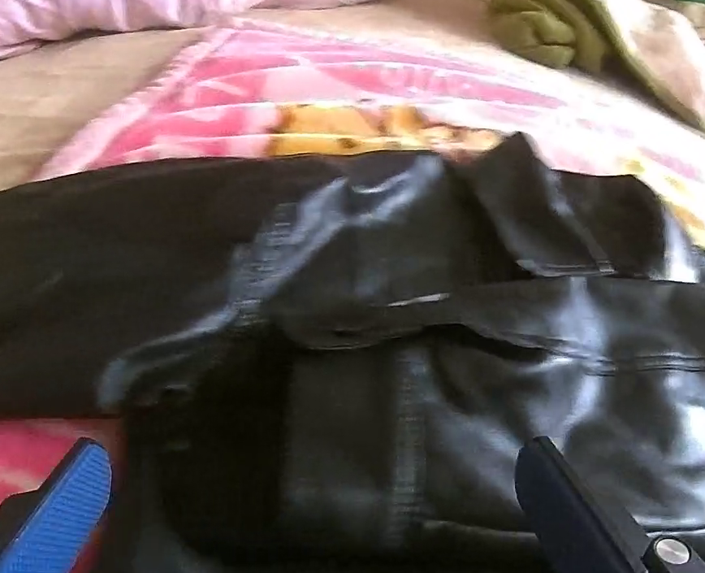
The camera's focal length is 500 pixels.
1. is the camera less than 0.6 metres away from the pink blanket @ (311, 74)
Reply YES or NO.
YES
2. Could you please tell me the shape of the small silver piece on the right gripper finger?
The small silver piece is round.
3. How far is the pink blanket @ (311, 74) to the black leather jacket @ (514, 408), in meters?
~0.355 metres
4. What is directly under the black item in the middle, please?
A pink patterned blanket
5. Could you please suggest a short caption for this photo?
Shiny black garment laid out on bedding
